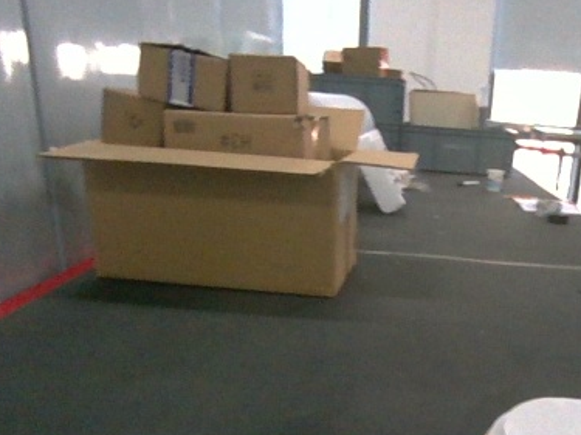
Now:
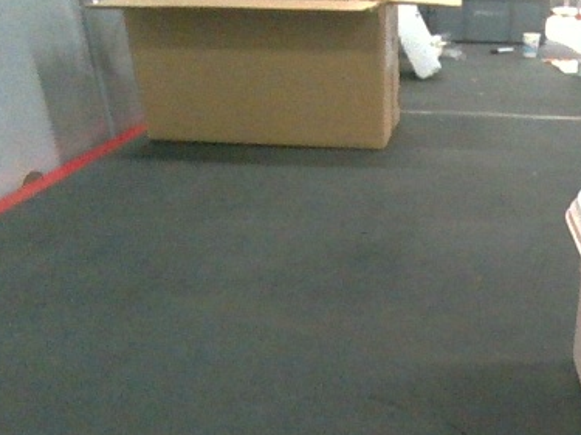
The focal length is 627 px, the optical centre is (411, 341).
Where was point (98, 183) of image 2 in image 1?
[31, 329]
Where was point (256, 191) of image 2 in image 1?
[194, 345]
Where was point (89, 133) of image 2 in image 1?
[34, 270]
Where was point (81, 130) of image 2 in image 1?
[26, 268]
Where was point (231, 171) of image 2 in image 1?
[173, 319]
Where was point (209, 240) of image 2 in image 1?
[132, 408]
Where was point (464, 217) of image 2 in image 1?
[403, 385]
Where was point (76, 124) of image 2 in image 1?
[21, 262]
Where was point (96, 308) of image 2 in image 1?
out of view
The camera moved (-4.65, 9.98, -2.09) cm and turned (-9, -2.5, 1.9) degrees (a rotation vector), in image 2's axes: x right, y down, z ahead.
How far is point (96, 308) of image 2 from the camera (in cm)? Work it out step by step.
Same point in image 1: out of view, so can't triangulate
Depth: about 63.0 cm
